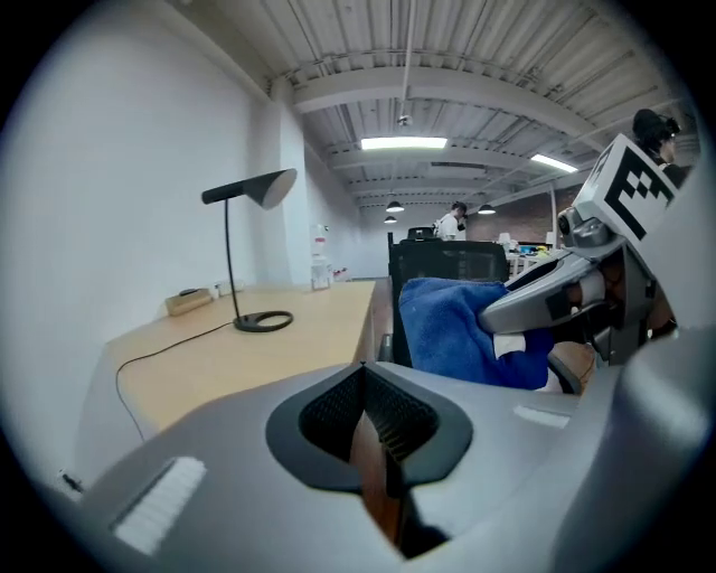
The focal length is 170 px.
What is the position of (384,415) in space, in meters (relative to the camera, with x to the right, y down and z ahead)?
(0.015, 0.075, 0.080)

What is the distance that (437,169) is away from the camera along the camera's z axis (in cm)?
325.8

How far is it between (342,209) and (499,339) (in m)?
4.537

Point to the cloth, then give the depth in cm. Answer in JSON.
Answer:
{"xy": [459, 330], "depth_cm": 13.6}

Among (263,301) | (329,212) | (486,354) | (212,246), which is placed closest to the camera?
(486,354)

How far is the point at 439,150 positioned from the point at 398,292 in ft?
12.473

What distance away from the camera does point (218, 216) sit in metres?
0.950

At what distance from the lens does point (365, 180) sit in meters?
4.548

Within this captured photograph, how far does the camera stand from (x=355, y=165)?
313.6cm

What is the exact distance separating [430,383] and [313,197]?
118.02 inches

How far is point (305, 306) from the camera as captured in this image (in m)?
0.683

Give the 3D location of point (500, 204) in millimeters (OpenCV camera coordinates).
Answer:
(4439, -2451, 4073)

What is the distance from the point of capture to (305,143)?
2.014m

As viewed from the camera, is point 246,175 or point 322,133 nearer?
point 246,175

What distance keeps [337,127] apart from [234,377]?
10.999 feet

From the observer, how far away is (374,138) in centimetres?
183.0

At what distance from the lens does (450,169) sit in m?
3.197
